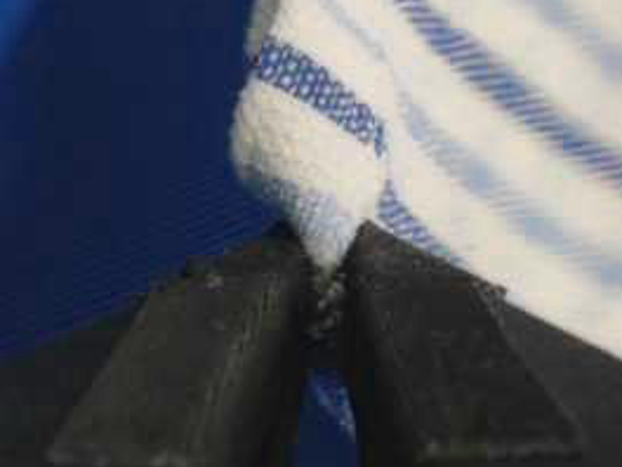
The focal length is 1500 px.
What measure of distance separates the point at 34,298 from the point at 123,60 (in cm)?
3.7

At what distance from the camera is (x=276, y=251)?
147 millimetres

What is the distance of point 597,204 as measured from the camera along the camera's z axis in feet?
0.669

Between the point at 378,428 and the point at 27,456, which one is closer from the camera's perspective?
the point at 27,456

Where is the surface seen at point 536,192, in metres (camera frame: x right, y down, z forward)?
(0.031, -0.006, 0.204)

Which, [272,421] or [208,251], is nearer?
[272,421]

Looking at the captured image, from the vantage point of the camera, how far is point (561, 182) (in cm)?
20.4

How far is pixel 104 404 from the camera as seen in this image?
103 millimetres

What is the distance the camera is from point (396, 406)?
10.8 centimetres

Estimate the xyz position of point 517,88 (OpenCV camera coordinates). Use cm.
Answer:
(2.8, -2.0, 20.6)

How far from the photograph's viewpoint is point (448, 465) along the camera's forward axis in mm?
92

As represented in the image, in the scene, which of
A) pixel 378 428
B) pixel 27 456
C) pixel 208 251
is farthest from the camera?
pixel 208 251

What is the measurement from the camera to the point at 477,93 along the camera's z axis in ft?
0.671

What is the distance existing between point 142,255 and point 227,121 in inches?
0.90

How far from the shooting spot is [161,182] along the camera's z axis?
0.211 meters

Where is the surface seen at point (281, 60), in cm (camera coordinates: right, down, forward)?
(-0.3, -1.7, 14.9)

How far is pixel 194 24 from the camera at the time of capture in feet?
0.716

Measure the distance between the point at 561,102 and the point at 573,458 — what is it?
0.391 feet

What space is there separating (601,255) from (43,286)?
0.250ft

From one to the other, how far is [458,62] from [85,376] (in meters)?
0.108

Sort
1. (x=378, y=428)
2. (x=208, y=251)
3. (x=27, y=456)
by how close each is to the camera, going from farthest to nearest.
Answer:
(x=208, y=251) > (x=378, y=428) > (x=27, y=456)
